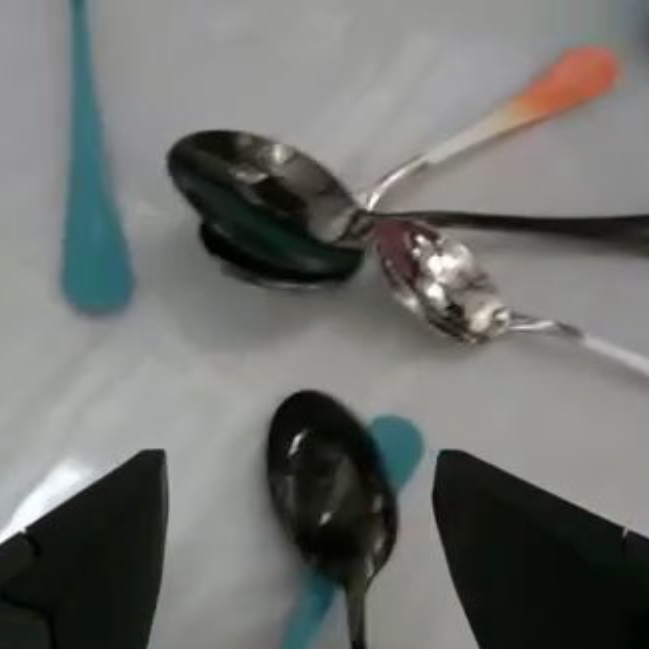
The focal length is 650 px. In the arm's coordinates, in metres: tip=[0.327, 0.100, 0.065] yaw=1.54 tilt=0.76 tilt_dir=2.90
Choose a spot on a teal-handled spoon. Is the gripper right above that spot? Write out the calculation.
Teal-handled spoon: pixel (97, 249)
Going straight down, the gripper lands at: (239, 530)
Offset right in the picture ~ -0.041 m
Offset up in the picture ~ 0.076 m
Picture right, in the arm's axes = (cos(yaw), sin(yaw)) = (cos(1.54), sin(1.54)) = (0.031, 1.000)
Picture up, in the arm's axes = (-sin(yaw), cos(yaw)) = (-1.000, 0.031)
Move = offset right * picture right + offset up * picture up = -0.041 * (0.031, 1.000) + 0.076 * (-1.000, 0.031) = (-0.077, -0.039) m
Target = tip + move = (0.327, 0.100) + (-0.077, -0.039) = (0.250, 0.061) m
Length of the move = sqrt((-0.077)**2 + (-0.039)**2) = 0.086 m
Lined up (within 0.02 m)? 0.086 >= 0.02, so no
